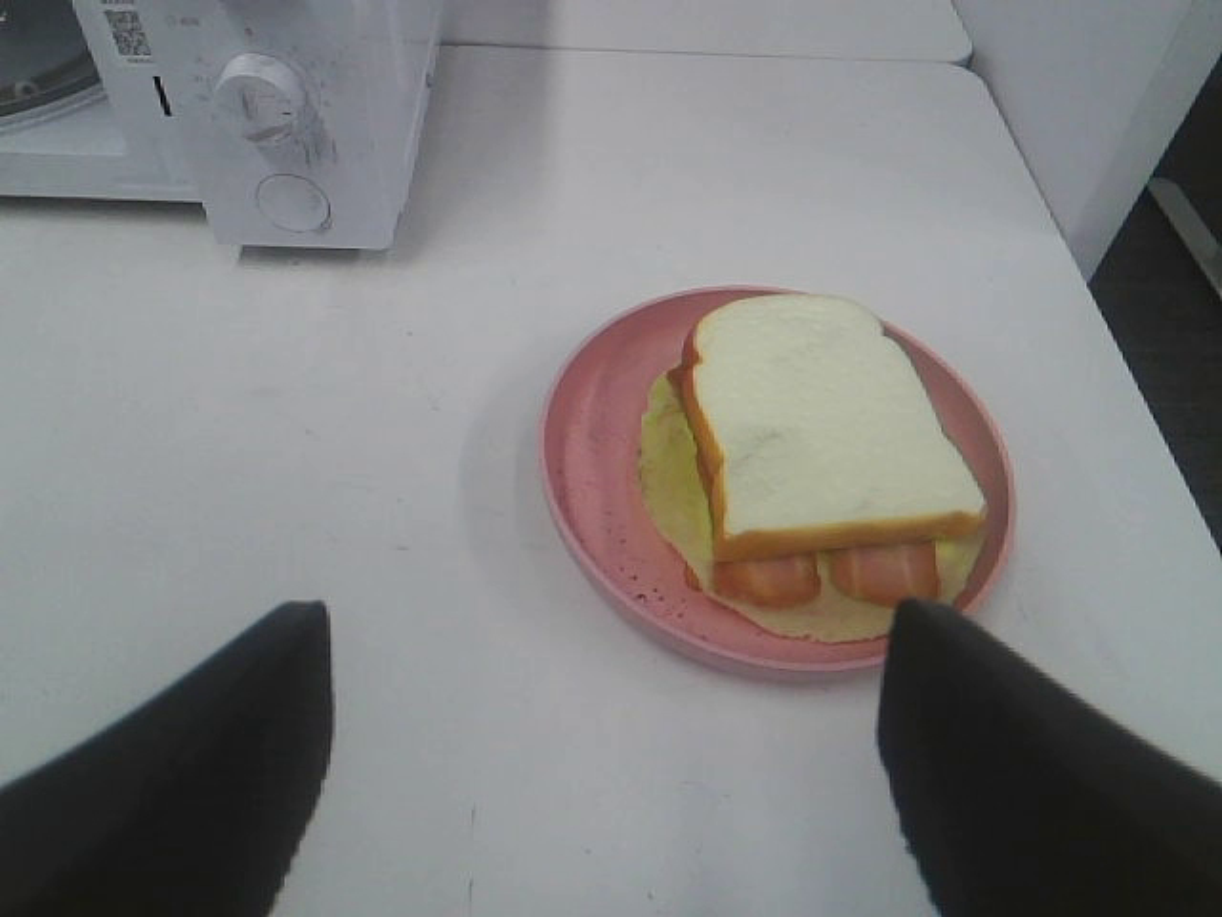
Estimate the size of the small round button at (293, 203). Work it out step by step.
Real span ≈ 3.6 cm
Endpoints: (258, 203), (329, 203)
Span in pixels = 329 - 258 = 71 px
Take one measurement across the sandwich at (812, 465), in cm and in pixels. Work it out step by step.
Real span ≈ 12.6 cm
Endpoints: (672, 543), (929, 402)
Span in pixels = sqrt((929 - 672)^2 + (543 - 402)^2) = 293 px
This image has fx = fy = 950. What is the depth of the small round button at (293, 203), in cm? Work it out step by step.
Distance from the camera = focal length * real span / span in pixels = 950 * 3.6 / 71 = 48.2 cm
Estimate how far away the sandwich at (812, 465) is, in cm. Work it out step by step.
Distance from the camera = focal length * real span / span in pixels = 950 * 12.6 / 293 = 40.9 cm
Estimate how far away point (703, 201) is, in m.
0.582
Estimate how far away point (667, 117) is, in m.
0.638
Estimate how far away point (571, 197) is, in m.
0.577
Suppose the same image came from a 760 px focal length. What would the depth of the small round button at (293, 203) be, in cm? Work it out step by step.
Distance from the camera = focal length * real span / span in pixels = 760 * 3.6 / 71 = 38.5 cm
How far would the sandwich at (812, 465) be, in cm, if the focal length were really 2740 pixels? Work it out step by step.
Distance from the camera = focal length * real span / span in pixels = 2740 * 12.6 / 293 = 117.8 cm
